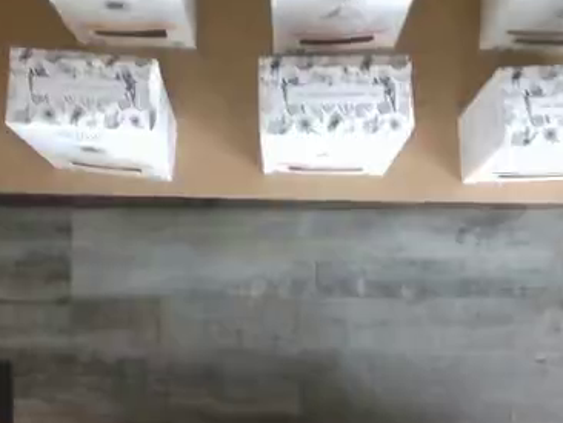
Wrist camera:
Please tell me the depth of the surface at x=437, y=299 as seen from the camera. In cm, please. 99 cm
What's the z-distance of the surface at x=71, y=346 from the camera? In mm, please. 980 mm
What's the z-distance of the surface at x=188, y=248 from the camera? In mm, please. 998 mm
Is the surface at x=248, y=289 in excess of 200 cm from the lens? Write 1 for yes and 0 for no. 0
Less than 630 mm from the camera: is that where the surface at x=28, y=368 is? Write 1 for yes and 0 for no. 0
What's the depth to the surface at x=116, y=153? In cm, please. 84 cm
